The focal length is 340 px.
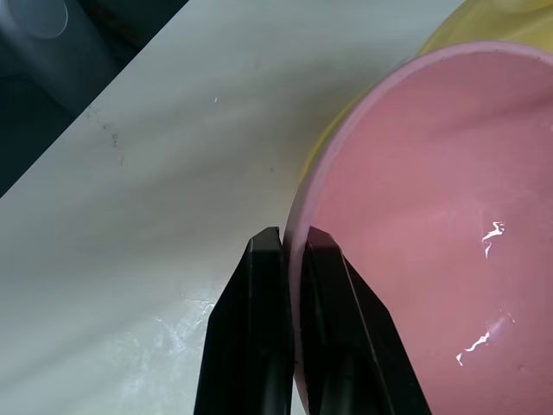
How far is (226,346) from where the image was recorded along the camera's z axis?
61 mm

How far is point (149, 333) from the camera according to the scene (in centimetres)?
23.2

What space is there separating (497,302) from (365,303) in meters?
0.109

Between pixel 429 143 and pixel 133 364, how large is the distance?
0.224 meters

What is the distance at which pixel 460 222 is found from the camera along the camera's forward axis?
5.49 inches

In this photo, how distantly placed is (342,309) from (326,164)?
3.1 centimetres

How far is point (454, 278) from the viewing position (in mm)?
140

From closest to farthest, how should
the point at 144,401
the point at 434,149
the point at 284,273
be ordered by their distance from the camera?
the point at 284,273 < the point at 434,149 < the point at 144,401

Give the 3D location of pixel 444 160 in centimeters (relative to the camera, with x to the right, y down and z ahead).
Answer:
(6.6, -1.8, 12.9)

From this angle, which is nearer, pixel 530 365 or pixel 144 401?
pixel 530 365

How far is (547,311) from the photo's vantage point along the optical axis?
0.458ft

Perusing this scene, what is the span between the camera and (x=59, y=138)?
0.231 meters

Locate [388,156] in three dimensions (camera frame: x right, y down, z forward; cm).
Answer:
(4.1, -1.8, 11.9)

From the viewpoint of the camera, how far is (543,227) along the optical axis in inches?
5.48

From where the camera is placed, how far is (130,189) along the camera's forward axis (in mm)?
241

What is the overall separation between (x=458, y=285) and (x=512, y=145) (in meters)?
0.059

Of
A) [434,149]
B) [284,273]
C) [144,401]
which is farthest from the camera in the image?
[144,401]

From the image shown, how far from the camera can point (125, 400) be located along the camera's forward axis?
22.4 centimetres

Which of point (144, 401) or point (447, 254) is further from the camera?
point (144, 401)

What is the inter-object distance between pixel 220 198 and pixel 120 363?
0.430ft

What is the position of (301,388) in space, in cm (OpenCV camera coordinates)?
(0.7, 4.0, 7.4)

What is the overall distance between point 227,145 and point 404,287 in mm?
173

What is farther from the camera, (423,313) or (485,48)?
(423,313)
